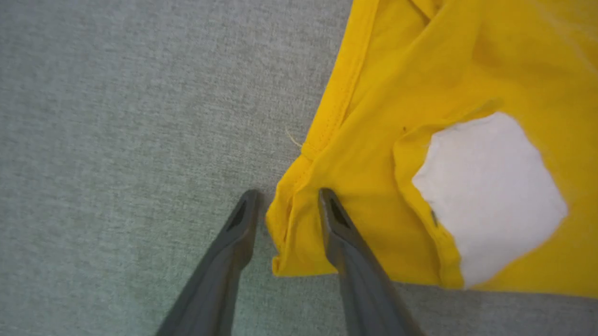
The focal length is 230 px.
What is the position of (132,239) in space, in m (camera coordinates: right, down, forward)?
(-0.072, 0.031, 0.099)

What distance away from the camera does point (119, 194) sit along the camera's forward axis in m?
0.10

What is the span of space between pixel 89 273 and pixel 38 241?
27mm

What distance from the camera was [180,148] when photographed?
102mm

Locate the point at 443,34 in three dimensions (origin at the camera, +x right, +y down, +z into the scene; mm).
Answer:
(66, -61, 102)

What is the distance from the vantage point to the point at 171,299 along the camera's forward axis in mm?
98

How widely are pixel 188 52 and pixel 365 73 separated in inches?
3.22

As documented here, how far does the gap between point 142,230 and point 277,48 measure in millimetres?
101

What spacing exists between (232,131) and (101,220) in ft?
0.23

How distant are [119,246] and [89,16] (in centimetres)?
10.9

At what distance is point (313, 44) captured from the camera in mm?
109

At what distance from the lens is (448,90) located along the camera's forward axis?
0.364ft

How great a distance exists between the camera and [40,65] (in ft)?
0.33

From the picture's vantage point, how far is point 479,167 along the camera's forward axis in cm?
10.3

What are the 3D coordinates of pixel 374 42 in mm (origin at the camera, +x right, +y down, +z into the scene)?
(36, -60, 108)

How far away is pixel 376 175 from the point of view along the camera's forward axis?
103 millimetres

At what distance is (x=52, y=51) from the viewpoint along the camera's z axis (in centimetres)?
10.2

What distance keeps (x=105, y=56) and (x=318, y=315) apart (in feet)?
0.50
